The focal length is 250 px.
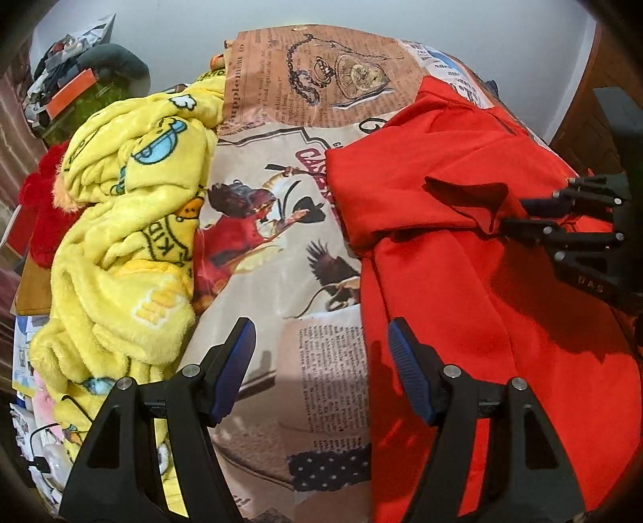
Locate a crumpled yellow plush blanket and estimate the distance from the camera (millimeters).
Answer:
(129, 225), 172 millimeters

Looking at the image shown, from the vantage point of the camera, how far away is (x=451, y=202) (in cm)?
19.2

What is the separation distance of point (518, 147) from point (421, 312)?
0.902ft

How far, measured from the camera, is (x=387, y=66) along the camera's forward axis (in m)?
0.405

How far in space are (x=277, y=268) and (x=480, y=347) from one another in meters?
0.177

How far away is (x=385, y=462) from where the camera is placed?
116mm

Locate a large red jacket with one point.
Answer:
(462, 225)

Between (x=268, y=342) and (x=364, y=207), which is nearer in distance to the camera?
(x=268, y=342)

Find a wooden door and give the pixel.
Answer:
(595, 117)

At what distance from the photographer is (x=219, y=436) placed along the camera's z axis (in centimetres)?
13.9

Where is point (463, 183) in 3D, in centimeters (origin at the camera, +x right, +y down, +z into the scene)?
(12.6, -6.7, 18.6)

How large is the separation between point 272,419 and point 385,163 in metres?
0.276

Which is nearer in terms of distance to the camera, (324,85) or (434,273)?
(434,273)

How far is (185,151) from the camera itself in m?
0.217

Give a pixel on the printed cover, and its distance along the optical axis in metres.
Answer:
[289, 225], 0.258 metres

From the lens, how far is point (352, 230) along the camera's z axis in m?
0.210

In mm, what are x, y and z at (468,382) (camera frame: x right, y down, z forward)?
(49, 41, 65)

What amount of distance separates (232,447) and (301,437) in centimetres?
5.5

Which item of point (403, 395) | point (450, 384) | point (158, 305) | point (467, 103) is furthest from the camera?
point (467, 103)

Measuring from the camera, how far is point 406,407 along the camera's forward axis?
0.415 ft

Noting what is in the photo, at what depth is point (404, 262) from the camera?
0.571 ft
